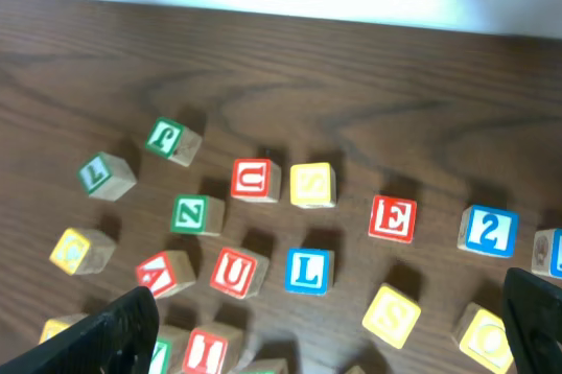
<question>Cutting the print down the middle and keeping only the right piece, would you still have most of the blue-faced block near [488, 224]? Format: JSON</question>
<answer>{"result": "yes"}</answer>
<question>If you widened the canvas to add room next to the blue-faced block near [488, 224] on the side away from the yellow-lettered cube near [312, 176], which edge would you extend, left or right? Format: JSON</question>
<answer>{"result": "right"}</answer>
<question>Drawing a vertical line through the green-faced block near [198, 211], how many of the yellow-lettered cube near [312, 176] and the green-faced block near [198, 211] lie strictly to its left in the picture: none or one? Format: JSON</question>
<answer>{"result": "none"}</answer>
